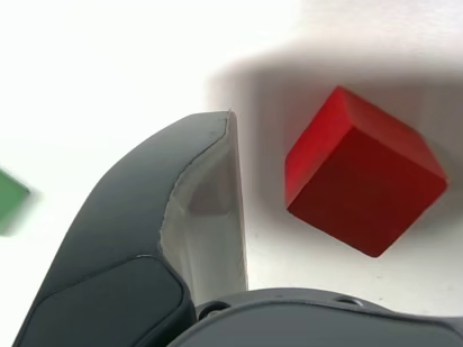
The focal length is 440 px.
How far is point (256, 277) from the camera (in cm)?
22.4
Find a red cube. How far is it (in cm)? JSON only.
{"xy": [363, 175], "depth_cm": 14.4}
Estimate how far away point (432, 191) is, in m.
0.143
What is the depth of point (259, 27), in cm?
16.4
